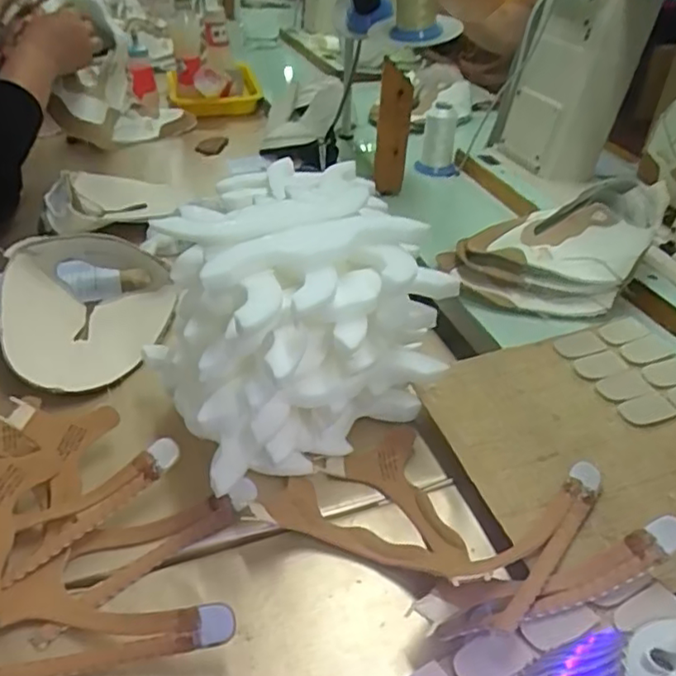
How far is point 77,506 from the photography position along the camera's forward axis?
499 mm

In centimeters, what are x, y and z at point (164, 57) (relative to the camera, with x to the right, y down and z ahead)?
(-33.5, -54.3, 121.8)

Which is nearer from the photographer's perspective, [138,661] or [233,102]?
[138,661]

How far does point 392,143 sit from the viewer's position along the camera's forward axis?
34.46 inches

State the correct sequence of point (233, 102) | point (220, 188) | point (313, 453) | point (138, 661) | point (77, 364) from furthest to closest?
point (233, 102), point (220, 188), point (77, 364), point (313, 453), point (138, 661)

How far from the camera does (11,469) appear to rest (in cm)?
50.7

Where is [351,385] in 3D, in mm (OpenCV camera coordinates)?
(11, 40, 525)

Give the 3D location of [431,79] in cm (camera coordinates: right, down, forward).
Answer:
(17.5, -48.1, 117.4)

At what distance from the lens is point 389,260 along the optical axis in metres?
0.537

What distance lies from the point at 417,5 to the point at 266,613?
70.8cm

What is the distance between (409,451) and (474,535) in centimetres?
10.4

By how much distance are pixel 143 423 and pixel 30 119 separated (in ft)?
1.463

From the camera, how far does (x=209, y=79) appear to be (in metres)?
1.133

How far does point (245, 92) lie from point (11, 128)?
43.5cm

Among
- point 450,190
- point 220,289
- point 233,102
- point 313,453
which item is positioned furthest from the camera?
point 233,102

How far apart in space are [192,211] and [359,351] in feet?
0.708

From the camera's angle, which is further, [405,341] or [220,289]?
[405,341]

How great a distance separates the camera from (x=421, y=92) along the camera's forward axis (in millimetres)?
1169

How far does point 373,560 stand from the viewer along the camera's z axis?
48.3 cm

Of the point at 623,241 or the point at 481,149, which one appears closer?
the point at 623,241

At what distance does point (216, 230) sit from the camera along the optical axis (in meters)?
0.546

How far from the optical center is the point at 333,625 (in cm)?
44.5

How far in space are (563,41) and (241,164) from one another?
0.526 metres
